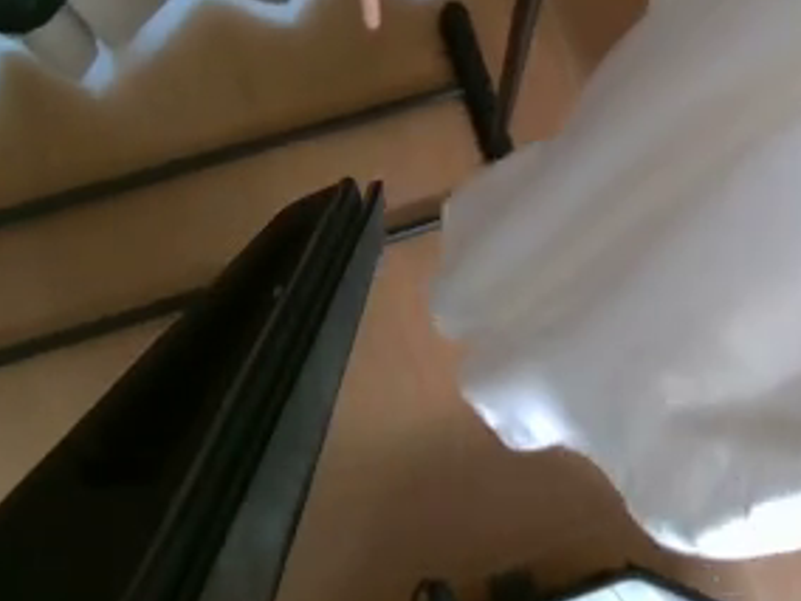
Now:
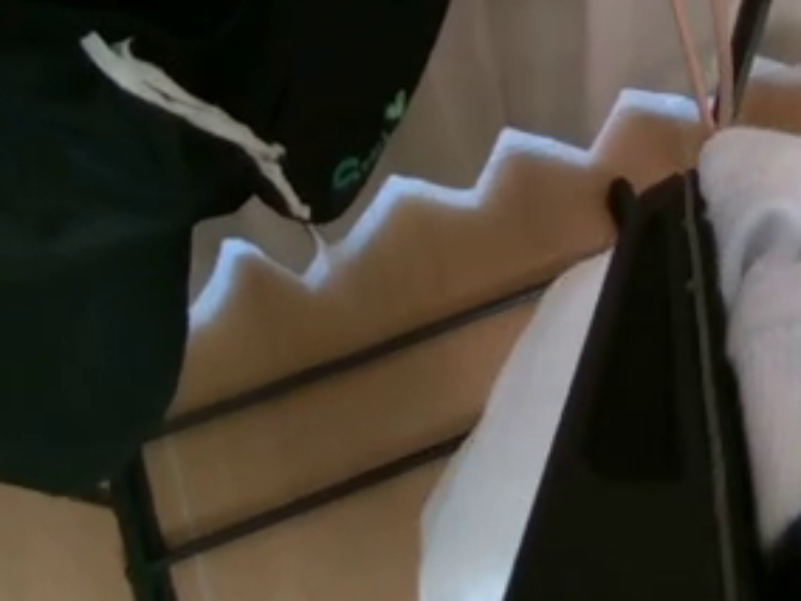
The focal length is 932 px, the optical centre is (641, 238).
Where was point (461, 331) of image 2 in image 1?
[265, 158]
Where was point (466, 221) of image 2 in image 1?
[278, 36]
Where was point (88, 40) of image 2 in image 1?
out of view
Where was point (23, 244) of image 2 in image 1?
out of view
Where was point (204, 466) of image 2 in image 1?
out of view
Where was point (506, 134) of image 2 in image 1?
out of view
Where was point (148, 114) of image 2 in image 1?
out of view
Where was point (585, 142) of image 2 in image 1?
out of view
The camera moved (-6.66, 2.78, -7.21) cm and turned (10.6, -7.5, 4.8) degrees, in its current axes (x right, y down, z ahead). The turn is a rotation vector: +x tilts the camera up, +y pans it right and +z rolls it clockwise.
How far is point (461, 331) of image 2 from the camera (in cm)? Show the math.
Same point in image 1: (265, 158)
Lens distortion: small
Corrected for the turn = (265, 158) rotated by (-10.6, 7.5, -4.8) degrees = (401, 356)
Disparity in x = 401 - 461 = -60 px
Pixels from centre = 401 - 641 = -240 px
Depth = (focal length * move right - pixels from centre * move ahead) / disparity = (932 * (-6.66) - (-240) * (-7.21)) / (-60) = (-6207.12 - 1730.4) / (-60) = -7937.52 / (-60) = 132.3 cm
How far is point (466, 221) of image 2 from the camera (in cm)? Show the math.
Same point in image 1: (278, 36)
Lens distortion: small
Corrected for the turn = (278, 36) rotated by (-10.6, 7.5, -4.8) degrees = (411, 240)
Disparity in x = 411 - 466 = -55 px
Pixels from centre = 411 - 641 = -230 px
Depth = (focal length * move right - pixels from centre * move ahead) / disparity = (932 * (-6.66) - (-230) * (-7.21)) / (-55) = (-6207.12 - 1658.3) / (-55) = -7865.42 / (-55) = 143.0 cm
